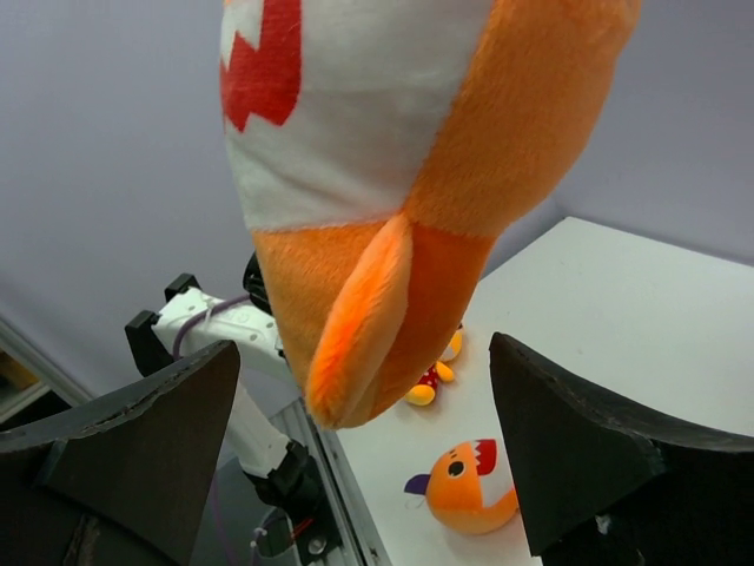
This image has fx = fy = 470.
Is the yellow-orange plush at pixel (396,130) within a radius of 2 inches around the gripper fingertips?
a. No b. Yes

a. No

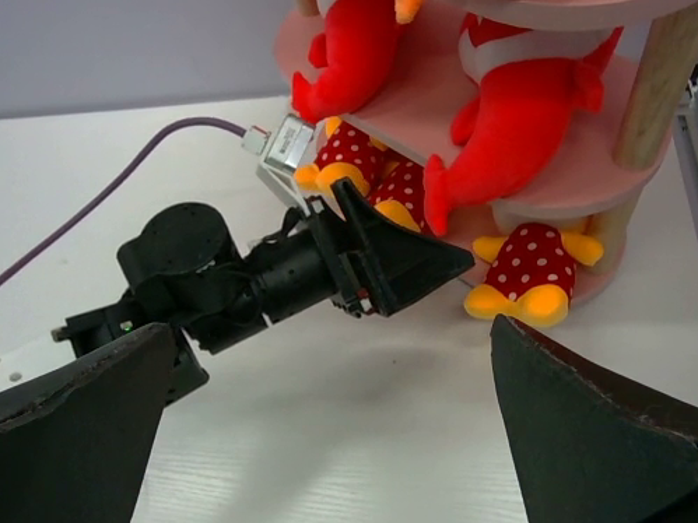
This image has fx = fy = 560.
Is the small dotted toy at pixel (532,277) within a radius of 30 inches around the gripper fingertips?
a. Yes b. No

a. Yes

